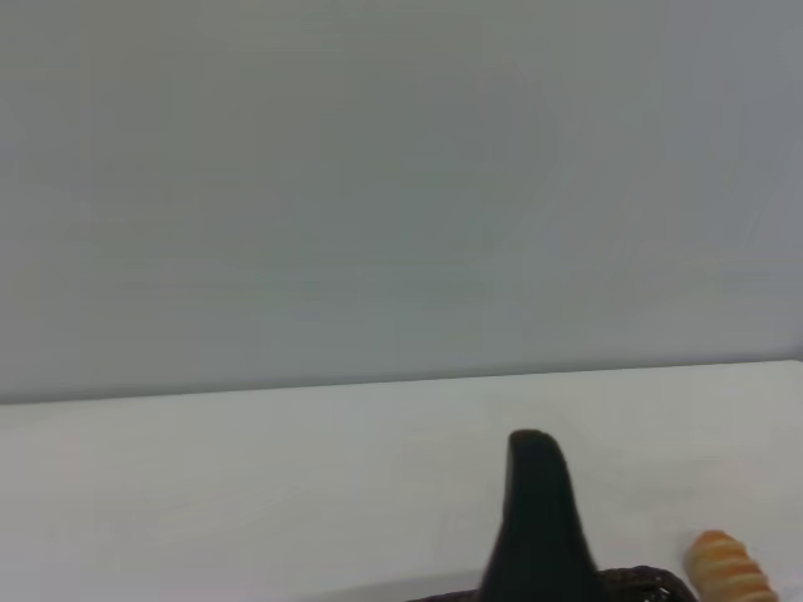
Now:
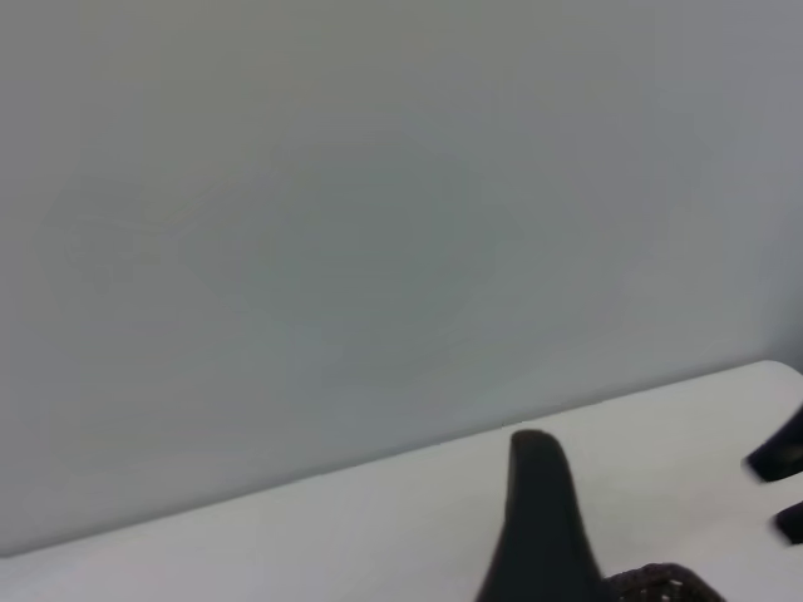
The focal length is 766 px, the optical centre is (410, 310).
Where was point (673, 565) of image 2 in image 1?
[664, 571]
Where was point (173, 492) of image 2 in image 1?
[155, 376]
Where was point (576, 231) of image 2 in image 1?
[650, 193]
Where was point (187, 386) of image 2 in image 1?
[189, 273]
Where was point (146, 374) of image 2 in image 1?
[147, 250]
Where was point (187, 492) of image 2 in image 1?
[169, 379]
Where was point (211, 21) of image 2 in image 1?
out of view
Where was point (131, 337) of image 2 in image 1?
[137, 208]
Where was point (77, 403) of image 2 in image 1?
[66, 265]
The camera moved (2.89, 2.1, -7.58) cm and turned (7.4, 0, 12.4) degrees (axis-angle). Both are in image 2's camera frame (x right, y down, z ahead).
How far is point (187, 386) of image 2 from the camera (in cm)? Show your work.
Same point in image 1: (189, 273)
Lens distortion: small
With the camera's turn undone = (189, 273) rotated by (-7.4, 0, -12.4) degrees = (196, 420)
Parallax in y = 420 - 386 = 34 px
Pixels from centre = 420 - 310 = 110 px
Depth = (focal length · move down - pixels from centre · move ahead) / parallax = (766 · 2.1 - 110 · (-7.58)) / 34 = (1608.6 - (-833.8)) / 34 = 2442.4 / 34 = 71.8 cm
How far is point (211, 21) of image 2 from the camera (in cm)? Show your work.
Same point in image 1: out of view, so can't triangulate
Estimated depth ≈ 54.7 cm
